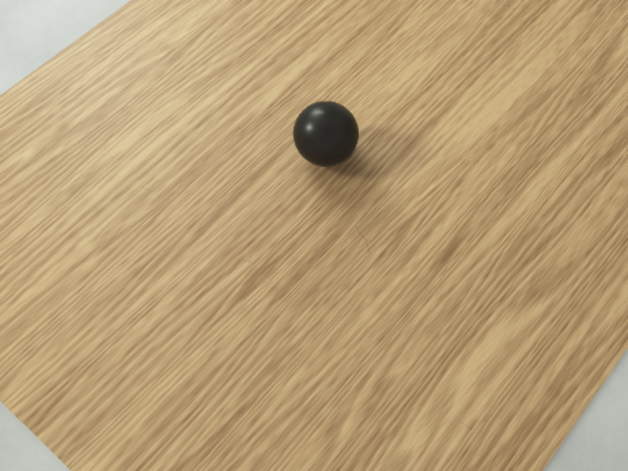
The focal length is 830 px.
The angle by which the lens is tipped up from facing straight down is 31°.
